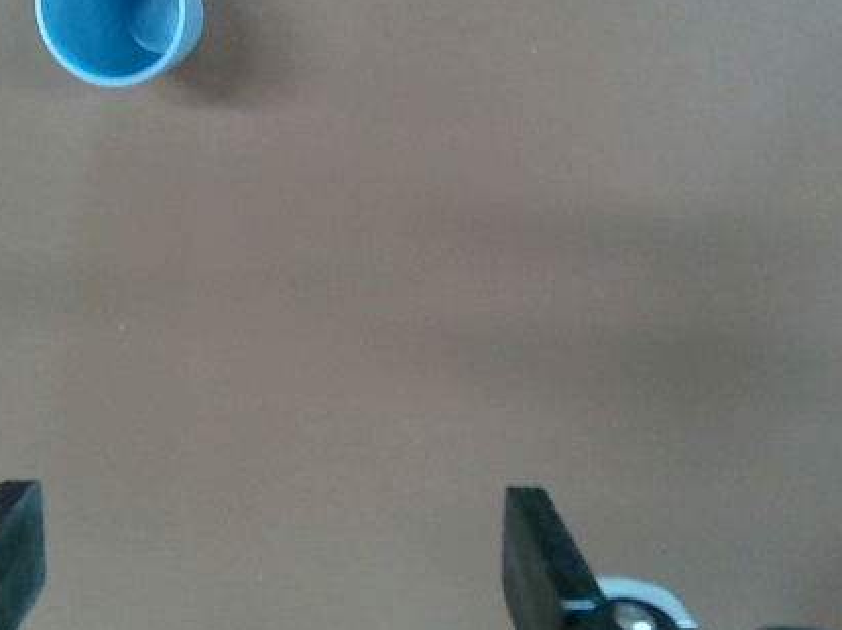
<question>Along the gripper's axis, how far is the sky-blue cup @ (116, 7) ahead of the jaws?</question>
<answer>About 347 mm.</answer>
<question>Tell me whether the sky-blue cup @ (116, 7) sits left of the fingers.</question>
<answer>yes</answer>
<question>Given the wrist camera frame, should the end effector be moved up or down to point directly at the sky-blue cup @ (116, 7)?</question>
<answer>Shift up.</answer>
